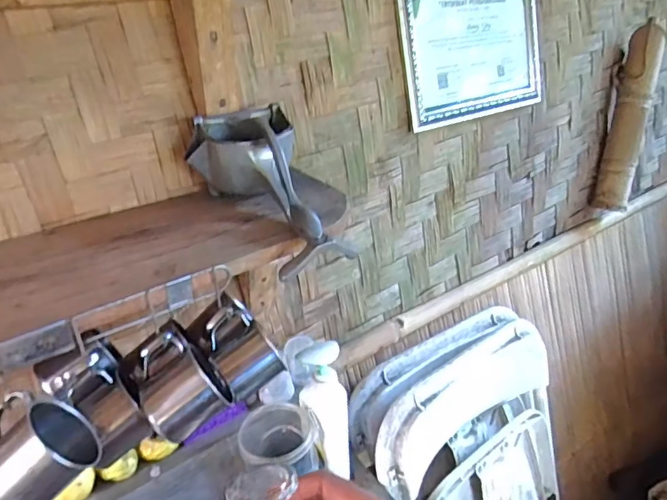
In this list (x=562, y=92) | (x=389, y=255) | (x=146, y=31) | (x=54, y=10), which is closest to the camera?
(x=54, y=10)

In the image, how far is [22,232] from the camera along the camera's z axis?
1.920ft

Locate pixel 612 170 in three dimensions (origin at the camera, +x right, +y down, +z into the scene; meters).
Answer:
(0.675, -0.193, 1.217)

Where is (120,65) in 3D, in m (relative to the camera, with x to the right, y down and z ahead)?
(-0.255, -0.221, 0.602)

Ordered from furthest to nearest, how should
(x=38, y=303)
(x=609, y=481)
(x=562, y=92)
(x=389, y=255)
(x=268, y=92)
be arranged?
(x=609, y=481) > (x=562, y=92) > (x=389, y=255) > (x=268, y=92) > (x=38, y=303)

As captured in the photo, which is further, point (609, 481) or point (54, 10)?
point (609, 481)

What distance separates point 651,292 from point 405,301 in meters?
0.880

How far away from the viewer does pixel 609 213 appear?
125.1 centimetres

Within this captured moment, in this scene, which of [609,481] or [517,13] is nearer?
[517,13]

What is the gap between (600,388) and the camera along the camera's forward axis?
1.318 metres

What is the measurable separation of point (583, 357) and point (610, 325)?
0.146 meters

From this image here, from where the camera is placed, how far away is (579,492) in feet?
4.080

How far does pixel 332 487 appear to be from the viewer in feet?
1.207

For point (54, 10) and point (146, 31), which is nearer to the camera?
point (54, 10)

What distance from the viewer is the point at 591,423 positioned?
4.256ft

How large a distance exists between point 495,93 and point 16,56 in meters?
0.778

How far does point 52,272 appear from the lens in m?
0.505

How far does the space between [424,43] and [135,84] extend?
1.577 ft

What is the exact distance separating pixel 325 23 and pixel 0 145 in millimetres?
461

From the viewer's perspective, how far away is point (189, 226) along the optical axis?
1.899 feet

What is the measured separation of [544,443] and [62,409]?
0.911m

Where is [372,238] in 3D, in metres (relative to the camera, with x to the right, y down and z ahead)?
(0.069, -0.020, 0.884)

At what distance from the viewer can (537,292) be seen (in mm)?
1168
